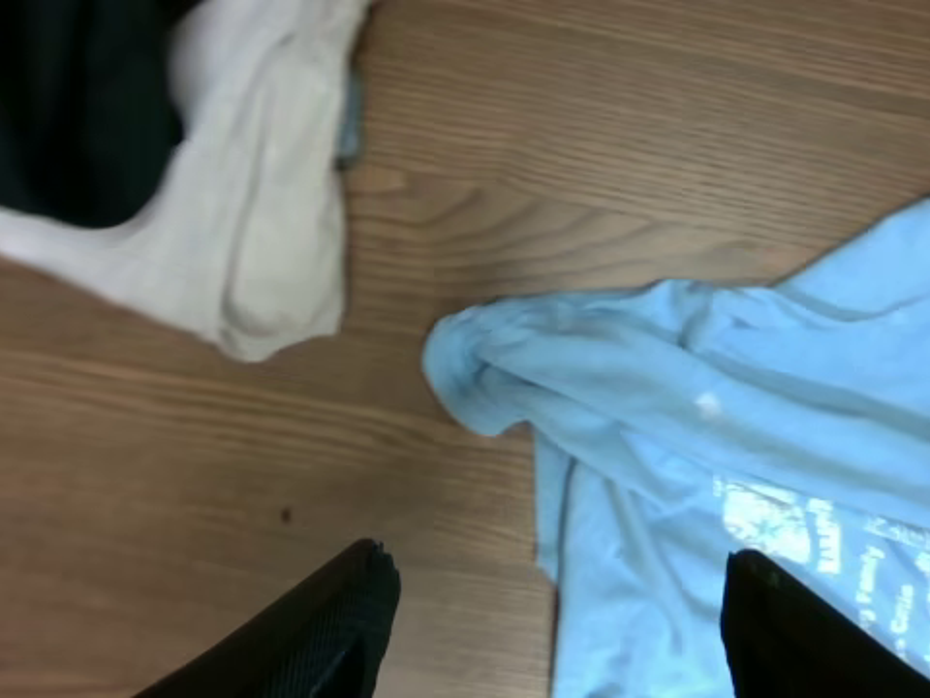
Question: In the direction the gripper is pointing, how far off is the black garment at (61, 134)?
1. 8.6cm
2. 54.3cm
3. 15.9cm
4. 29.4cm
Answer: 3. 15.9cm

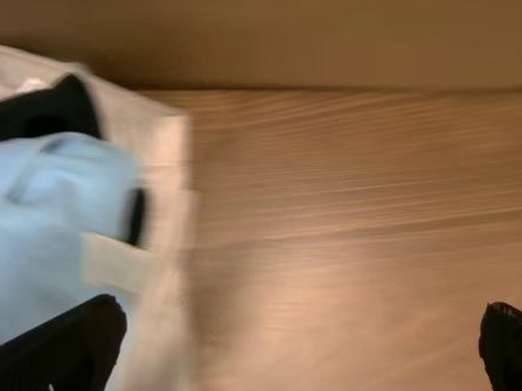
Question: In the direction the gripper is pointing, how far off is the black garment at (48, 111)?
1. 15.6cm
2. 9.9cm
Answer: 1. 15.6cm

